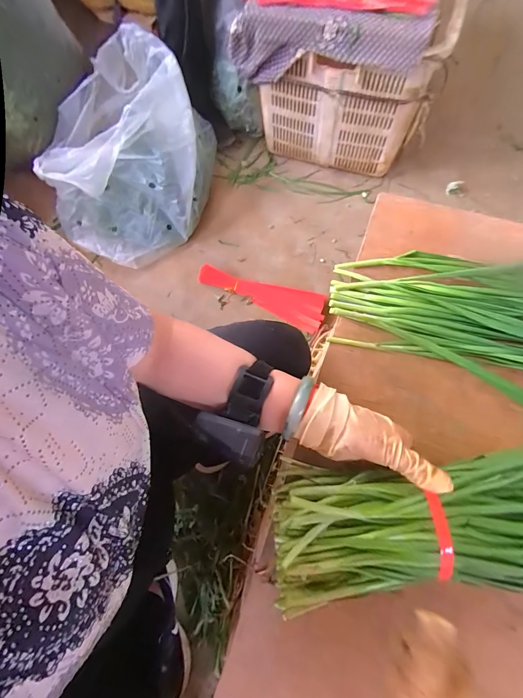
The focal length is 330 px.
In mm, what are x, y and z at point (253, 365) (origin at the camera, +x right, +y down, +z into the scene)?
(-8, 17, 342)

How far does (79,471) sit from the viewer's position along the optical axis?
218 millimetres

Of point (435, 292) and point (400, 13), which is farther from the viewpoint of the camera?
point (400, 13)

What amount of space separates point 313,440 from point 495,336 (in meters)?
0.294

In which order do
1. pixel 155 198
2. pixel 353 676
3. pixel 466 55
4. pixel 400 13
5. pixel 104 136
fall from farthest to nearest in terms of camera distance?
pixel 466 55 → pixel 155 198 → pixel 104 136 → pixel 400 13 → pixel 353 676

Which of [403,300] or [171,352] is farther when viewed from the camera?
[403,300]

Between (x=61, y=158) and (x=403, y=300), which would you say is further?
(x=61, y=158)

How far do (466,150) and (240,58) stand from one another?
2.426 feet

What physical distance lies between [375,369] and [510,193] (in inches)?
38.37

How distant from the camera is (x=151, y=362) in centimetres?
32.9

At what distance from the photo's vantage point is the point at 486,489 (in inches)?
12.36

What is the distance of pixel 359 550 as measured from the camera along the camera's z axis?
11.85 inches

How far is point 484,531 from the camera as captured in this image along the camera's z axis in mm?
296

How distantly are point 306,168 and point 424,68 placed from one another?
38.9cm

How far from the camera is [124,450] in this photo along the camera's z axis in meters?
0.262

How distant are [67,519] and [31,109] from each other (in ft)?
4.269

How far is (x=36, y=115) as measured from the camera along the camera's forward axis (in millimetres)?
1019

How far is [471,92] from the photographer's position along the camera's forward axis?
995 millimetres

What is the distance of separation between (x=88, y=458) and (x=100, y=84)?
51.57 inches

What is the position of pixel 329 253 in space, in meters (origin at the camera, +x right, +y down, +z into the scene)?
(0.195, -0.275, 0.944)

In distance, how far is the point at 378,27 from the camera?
25.96 inches

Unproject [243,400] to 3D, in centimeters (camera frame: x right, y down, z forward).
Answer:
(-1.7, 5.0, 32.5)

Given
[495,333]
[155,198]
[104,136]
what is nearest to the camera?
[495,333]
